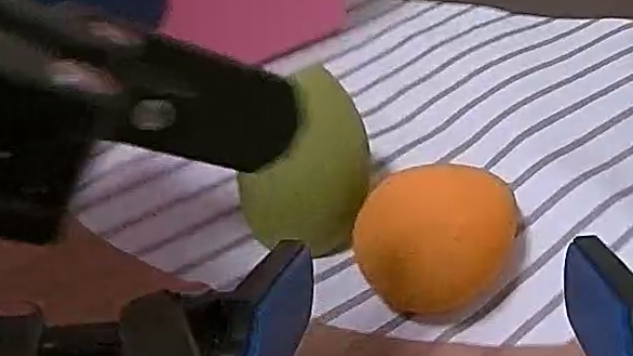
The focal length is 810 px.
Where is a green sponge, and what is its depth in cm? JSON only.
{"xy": [307, 198], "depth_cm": 22.0}
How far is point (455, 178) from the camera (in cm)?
21.6
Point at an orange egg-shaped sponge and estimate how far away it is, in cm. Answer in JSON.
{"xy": [433, 237], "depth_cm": 20.6}
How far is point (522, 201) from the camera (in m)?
0.255
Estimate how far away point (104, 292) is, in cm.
21.1
